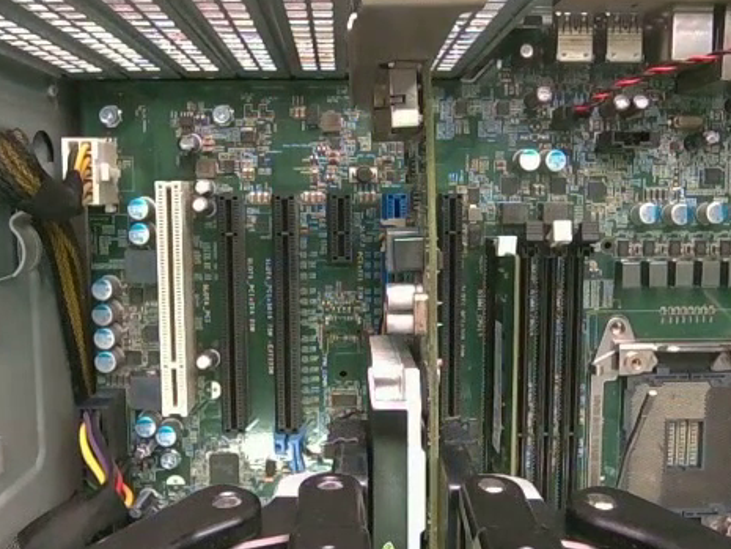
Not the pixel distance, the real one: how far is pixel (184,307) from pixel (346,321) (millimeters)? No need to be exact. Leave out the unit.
60
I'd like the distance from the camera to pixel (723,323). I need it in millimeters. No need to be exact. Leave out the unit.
244
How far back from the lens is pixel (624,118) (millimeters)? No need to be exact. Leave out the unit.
232
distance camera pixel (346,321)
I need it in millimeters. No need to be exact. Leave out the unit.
239
